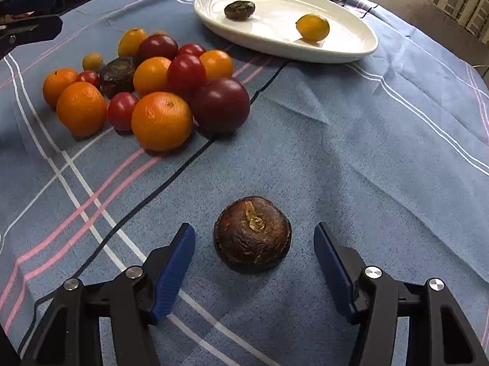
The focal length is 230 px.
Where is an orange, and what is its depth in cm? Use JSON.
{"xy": [161, 119], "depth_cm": 13.6}
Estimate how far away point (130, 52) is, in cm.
18.8
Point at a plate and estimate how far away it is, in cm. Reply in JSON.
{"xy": [270, 31], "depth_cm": 26.0}
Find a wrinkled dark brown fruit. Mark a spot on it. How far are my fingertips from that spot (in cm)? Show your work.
Where the fingertips would meet: at (257, 231), depth: about 12.9 cm
Wrinkled dark brown fruit: at (253, 233), depth: about 11.3 cm
Forward = object depth - fingertip depth = 11.3 - 12.9 = -1.6 cm
Right of the fingertips: about -0.2 cm
Down from the fingertips: about -0.4 cm
Distance = sqrt(forward^2 + right^2 + down^2) = sqrt((-1.6)^2 + (-0.2)^2 + (-0.4)^2) = 1.7 cm
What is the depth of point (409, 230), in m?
0.143
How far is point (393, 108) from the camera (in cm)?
22.2
